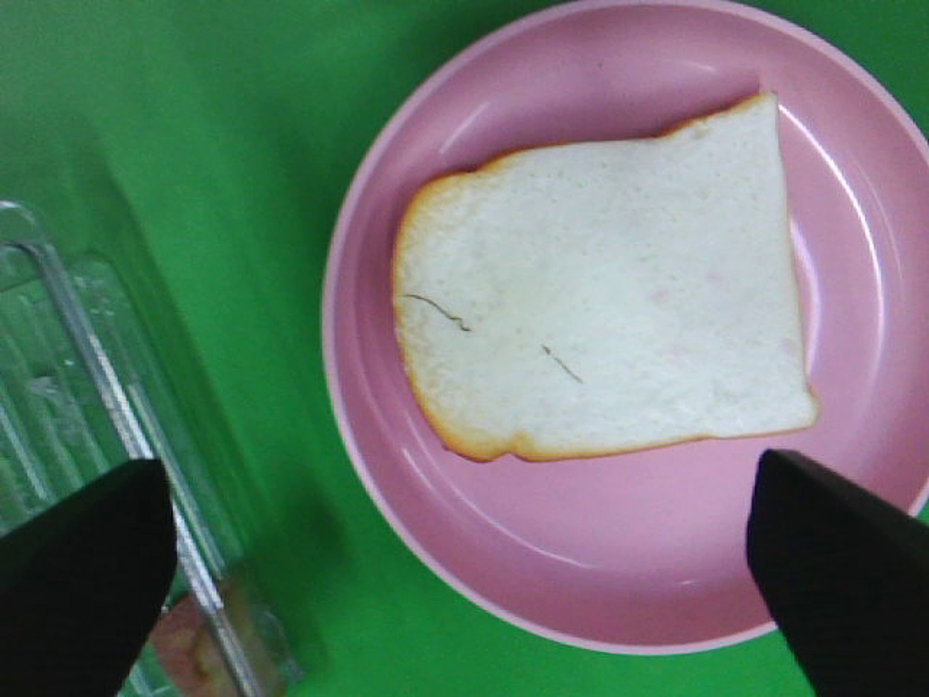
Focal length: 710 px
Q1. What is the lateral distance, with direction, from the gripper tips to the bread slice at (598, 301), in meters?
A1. 0.046 to the right

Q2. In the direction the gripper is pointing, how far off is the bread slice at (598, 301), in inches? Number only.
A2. 4.6

